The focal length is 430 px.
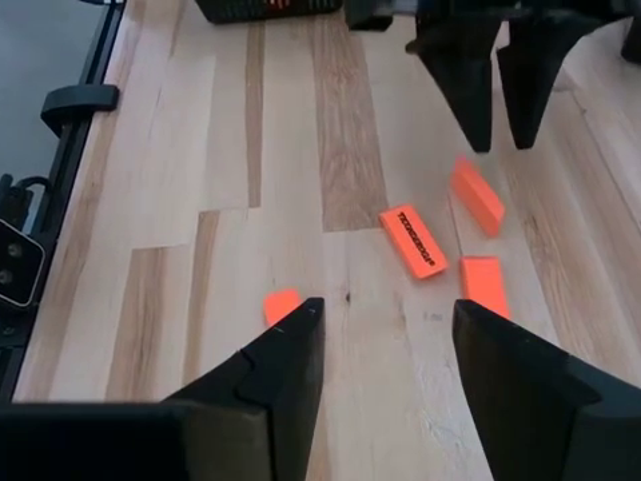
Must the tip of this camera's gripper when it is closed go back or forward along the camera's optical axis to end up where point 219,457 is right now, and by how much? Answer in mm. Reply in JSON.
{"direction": "back", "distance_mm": 64}

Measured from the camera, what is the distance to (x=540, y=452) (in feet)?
0.211

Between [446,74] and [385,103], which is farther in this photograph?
[385,103]

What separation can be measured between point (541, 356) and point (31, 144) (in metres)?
0.465

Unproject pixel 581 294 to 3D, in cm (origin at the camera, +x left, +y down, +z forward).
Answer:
(-16.1, 3.3, 25.7)

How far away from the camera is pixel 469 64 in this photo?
0.792ft

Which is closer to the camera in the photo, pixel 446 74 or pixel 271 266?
pixel 446 74

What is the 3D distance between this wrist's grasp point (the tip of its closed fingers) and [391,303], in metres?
0.161

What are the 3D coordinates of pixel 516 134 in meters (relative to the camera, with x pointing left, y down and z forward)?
(-0.125, -0.068, 0.270)

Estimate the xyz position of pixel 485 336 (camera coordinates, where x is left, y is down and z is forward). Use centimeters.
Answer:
(-3.2, 1.8, 8.2)

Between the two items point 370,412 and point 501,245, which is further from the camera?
point 501,245

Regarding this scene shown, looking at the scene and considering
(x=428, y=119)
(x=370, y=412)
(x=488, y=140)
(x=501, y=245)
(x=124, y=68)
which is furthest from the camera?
(x=124, y=68)

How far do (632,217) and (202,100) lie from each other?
13.27 inches

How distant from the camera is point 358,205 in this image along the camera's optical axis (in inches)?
11.97

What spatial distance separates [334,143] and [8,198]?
0.219 m

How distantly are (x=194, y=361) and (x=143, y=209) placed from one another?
0.400 feet

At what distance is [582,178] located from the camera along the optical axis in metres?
0.299

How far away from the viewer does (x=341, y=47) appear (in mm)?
390

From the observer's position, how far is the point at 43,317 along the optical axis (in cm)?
28.2

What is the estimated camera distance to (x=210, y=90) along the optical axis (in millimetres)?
376

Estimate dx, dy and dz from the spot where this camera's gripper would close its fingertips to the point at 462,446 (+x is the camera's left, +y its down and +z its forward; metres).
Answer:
(-0.057, 0.089, 0.114)

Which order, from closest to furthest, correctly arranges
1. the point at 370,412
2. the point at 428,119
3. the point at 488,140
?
the point at 370,412, the point at 488,140, the point at 428,119

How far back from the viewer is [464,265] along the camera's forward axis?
26.4 cm

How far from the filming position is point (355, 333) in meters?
0.258

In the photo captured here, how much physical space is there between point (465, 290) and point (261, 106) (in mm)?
220

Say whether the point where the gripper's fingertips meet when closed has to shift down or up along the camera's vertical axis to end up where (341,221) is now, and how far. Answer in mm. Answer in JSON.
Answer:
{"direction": "up", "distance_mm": 33}

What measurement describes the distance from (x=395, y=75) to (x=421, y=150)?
0.085 m
